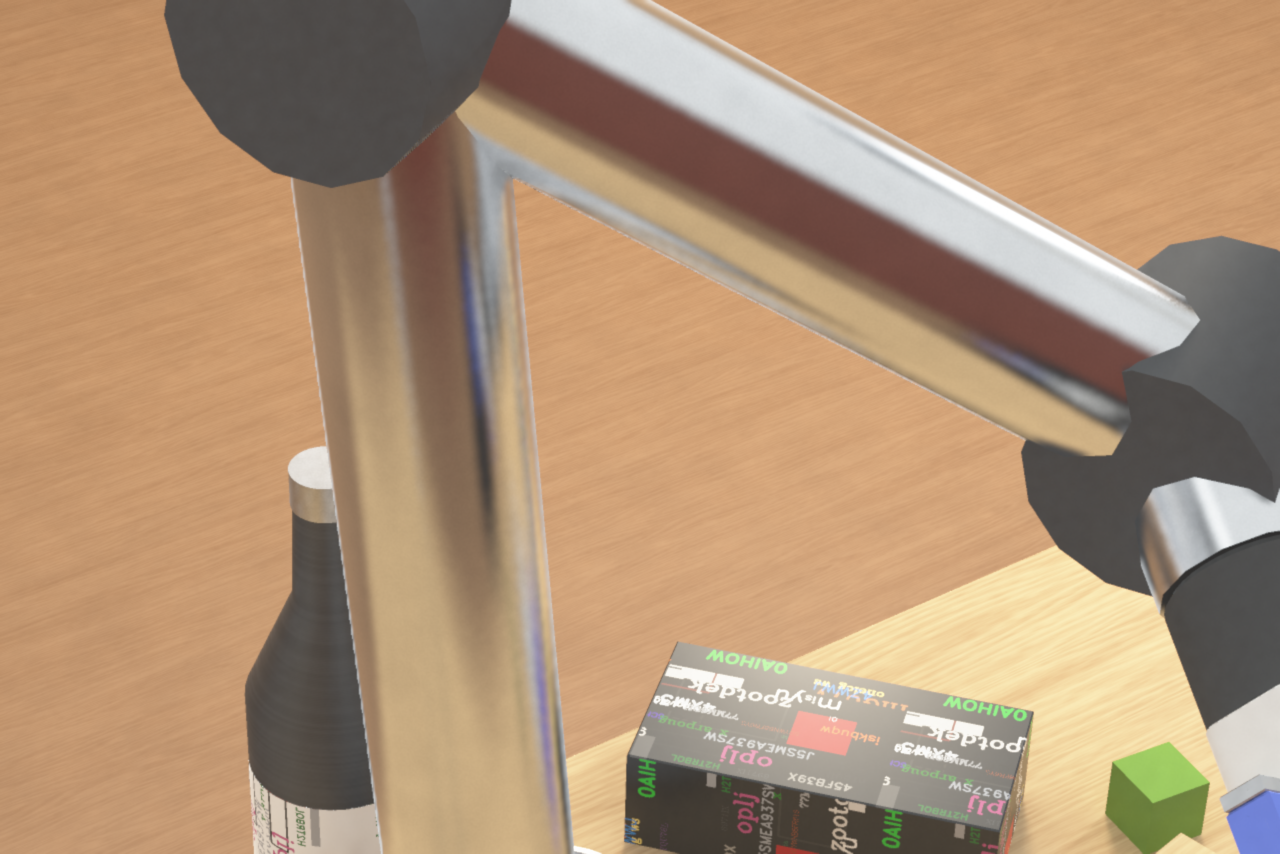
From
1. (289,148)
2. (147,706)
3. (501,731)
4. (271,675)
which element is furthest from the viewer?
(147,706)

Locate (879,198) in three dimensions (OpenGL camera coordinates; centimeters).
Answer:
(8.0, 7.6, -104.8)

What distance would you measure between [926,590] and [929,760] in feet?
3.97

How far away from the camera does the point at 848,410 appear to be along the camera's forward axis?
9.642 ft

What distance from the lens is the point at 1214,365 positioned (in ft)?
3.61

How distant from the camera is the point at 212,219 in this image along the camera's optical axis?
125.79 inches

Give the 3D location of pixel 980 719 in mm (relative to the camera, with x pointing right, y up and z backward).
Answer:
(166, -143, -1535)

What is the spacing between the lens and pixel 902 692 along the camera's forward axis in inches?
61.04

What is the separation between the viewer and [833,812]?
1490 mm

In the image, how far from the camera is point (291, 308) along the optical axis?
3.06 meters

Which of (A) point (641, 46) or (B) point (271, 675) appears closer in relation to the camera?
(A) point (641, 46)

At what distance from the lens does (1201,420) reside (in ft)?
3.58

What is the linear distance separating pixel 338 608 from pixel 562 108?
362mm

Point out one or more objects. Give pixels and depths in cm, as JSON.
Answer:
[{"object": "block", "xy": [1156, 797], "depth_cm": 152.5}, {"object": "box", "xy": [819, 763], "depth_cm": 150.5}]

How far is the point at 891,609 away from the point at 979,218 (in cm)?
163.9

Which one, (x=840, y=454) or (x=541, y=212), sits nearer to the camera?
(x=840, y=454)

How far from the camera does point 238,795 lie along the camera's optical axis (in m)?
2.48

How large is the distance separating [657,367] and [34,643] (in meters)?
0.68
